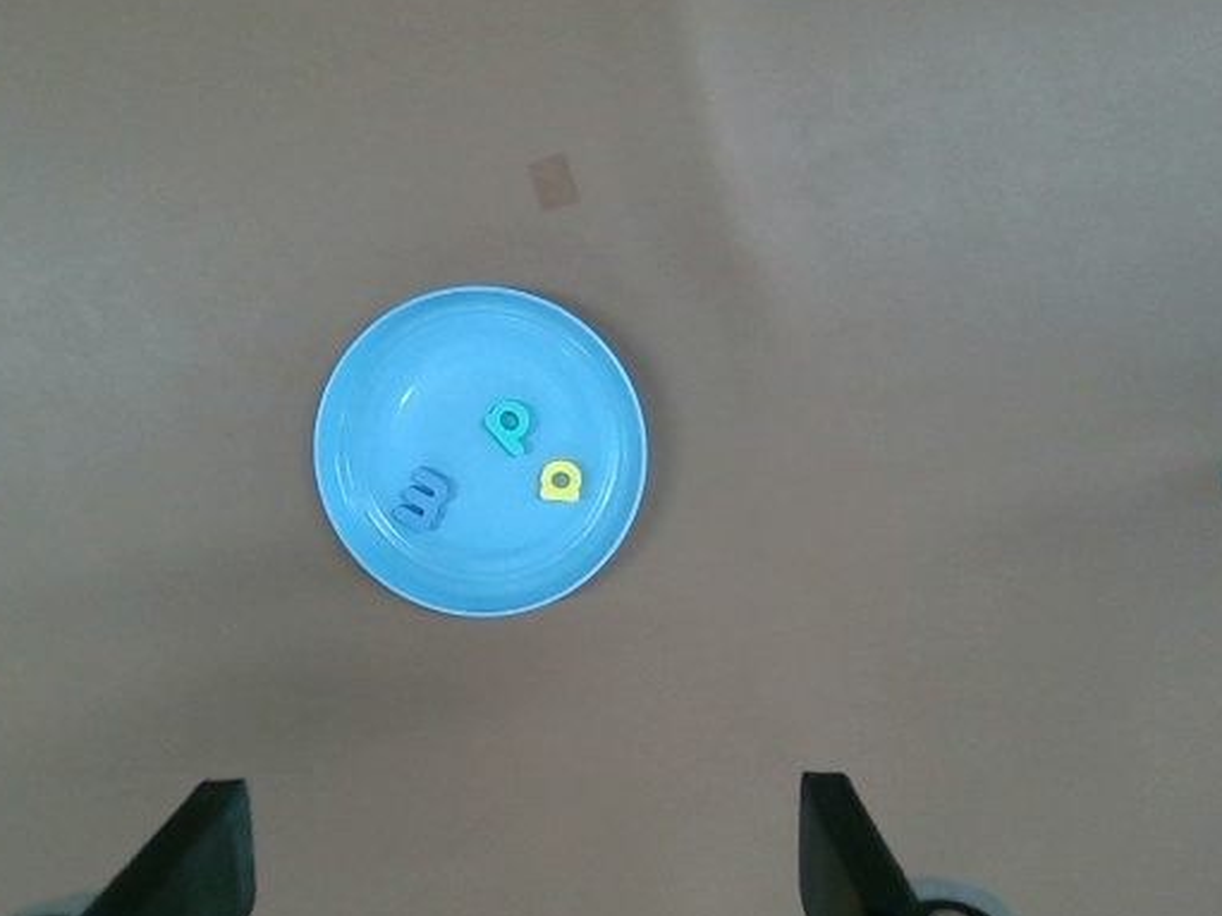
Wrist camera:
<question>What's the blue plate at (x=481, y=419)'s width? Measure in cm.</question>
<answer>Something like 19.8 centimeters.</answer>
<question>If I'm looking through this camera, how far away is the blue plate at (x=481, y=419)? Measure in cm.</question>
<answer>Looks like 56.7 centimeters.</answer>
